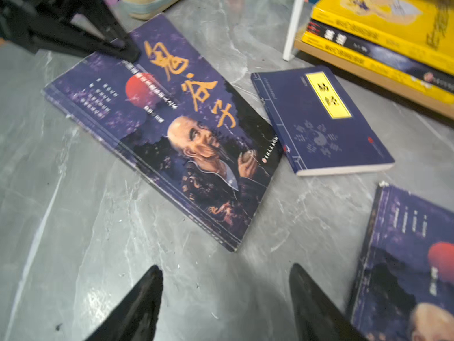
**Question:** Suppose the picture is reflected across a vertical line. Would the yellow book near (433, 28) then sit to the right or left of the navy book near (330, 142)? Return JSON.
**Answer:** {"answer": "left"}

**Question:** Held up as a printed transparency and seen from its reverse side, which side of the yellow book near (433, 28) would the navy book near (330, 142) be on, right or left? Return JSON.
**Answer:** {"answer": "right"}

